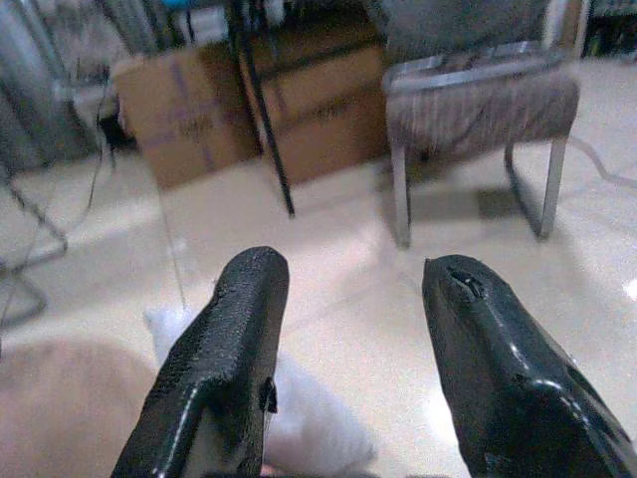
- The spot at pixel [242, 332] closer than 100 mm to the lens?
= yes
- Between the spot at pixel [564, 97] and the spot at pixel [604, 223], which is at greater depth?
= spot at pixel [604, 223]
- Is the spot at pixel [119, 423] farther from the camera than the spot at pixel [569, 234], or is it the other way around?
= spot at pixel [569, 234]
- Depth of the spot at pixel [461, 42] from the viewer in millimeters?
= 1003
